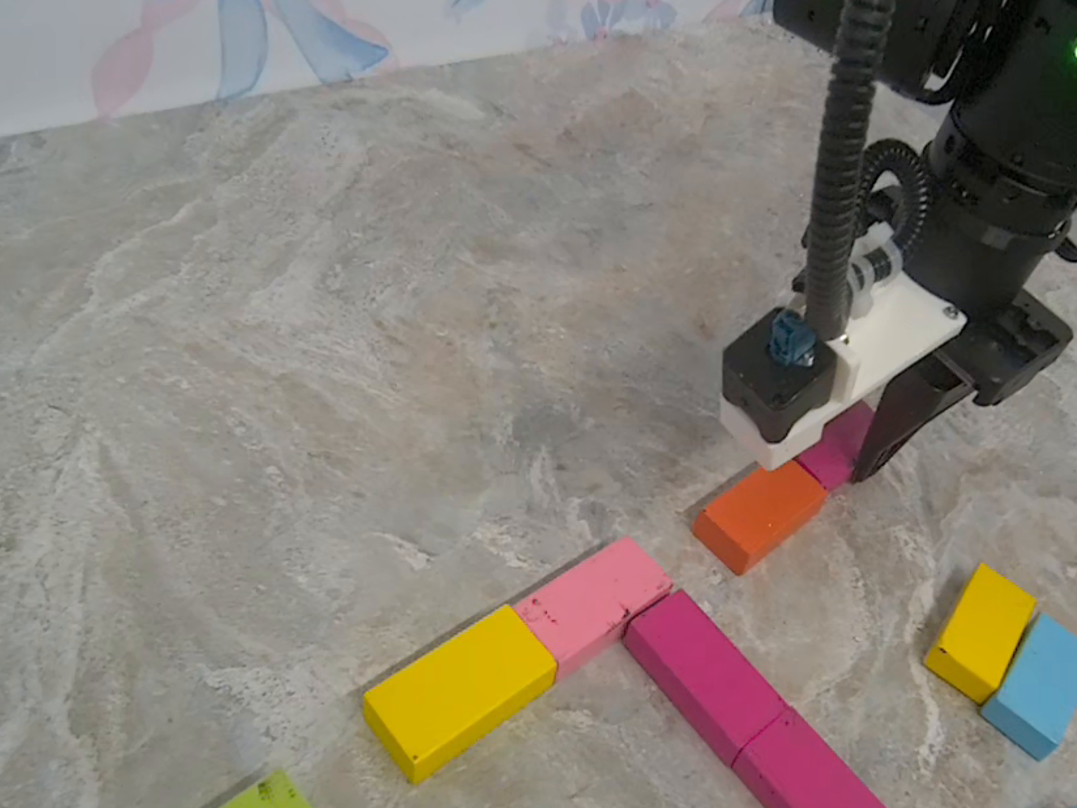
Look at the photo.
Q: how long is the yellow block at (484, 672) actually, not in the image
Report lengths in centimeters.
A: ~6.1 cm
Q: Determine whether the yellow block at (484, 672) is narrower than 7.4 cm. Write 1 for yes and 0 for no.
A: 1
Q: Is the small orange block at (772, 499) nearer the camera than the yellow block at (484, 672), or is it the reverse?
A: The yellow block
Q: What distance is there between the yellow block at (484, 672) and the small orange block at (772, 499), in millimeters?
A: ~152 mm
